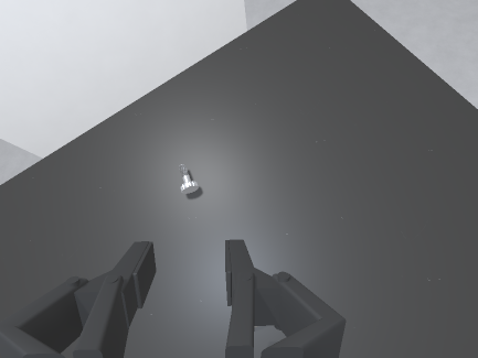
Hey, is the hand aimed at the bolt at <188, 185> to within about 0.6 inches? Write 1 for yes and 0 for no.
0
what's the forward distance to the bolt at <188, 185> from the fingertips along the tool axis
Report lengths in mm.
195 millimeters along the approach axis.
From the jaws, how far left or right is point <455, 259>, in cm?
Just about 27.4 centimeters right.
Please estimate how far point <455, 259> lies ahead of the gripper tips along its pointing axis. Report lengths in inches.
Around 4.2 inches to go.
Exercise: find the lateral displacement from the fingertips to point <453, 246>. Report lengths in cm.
27.5 centimeters right to line up with point <453, 246>.
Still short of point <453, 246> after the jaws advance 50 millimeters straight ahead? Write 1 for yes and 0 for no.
1
